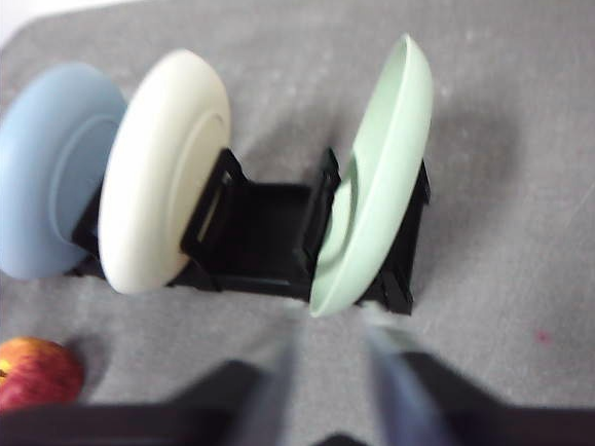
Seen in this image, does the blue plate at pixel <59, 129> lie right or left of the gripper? left
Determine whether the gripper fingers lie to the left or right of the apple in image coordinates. right
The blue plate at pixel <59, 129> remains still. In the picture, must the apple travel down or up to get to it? up
